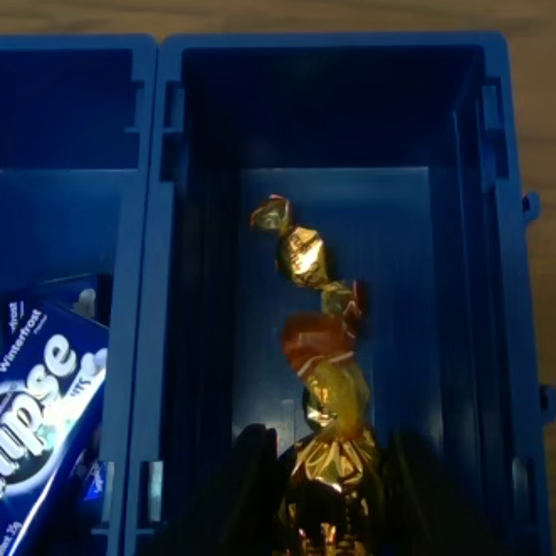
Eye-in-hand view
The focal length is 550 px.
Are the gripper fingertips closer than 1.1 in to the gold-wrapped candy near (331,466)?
Yes.
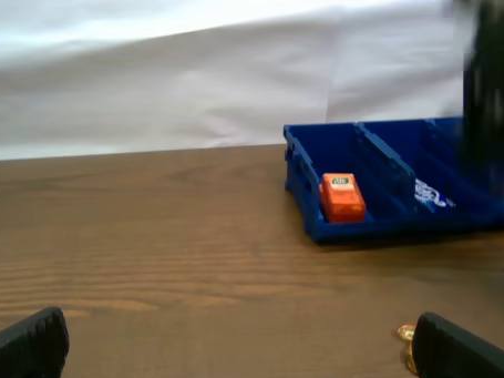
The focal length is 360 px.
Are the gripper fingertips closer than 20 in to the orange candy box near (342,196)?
Yes.
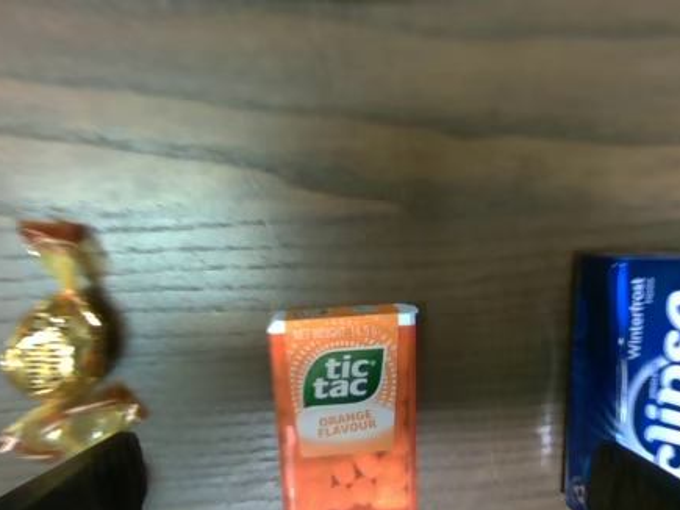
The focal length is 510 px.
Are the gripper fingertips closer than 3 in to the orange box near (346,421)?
Yes.
